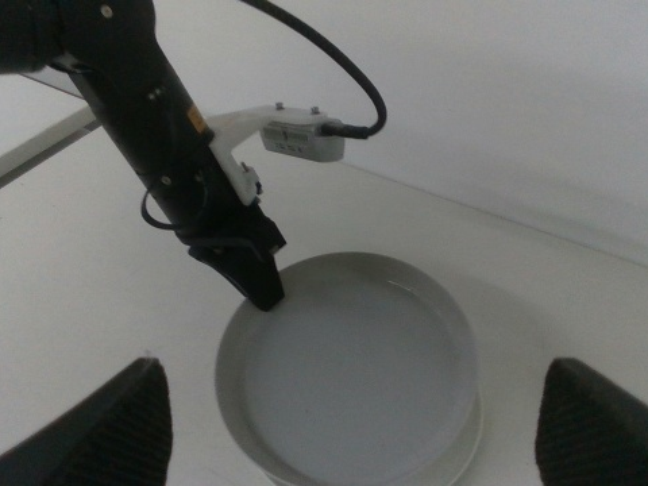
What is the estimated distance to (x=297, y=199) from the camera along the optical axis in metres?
0.70

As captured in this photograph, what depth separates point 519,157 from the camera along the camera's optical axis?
1.976ft

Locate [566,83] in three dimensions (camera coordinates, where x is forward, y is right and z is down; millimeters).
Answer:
(534, 209, -138)

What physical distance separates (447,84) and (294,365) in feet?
1.06

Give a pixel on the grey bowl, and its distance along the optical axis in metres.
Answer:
(348, 371), 0.428 metres

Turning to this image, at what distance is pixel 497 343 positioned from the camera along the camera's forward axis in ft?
1.76

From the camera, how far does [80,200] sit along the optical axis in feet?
2.31

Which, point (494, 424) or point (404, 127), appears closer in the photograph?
point (494, 424)

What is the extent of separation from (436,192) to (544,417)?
1.916 ft

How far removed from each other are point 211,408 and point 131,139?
23.8 cm

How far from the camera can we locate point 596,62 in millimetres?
510

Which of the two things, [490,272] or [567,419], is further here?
[490,272]

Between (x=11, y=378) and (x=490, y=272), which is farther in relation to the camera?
(x=490, y=272)

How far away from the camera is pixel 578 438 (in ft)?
0.34

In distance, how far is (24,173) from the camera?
0.81m

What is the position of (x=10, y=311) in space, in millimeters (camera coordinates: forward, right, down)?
(579, -300, 65)

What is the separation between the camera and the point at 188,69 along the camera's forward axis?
2.601 feet

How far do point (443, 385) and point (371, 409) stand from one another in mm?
52
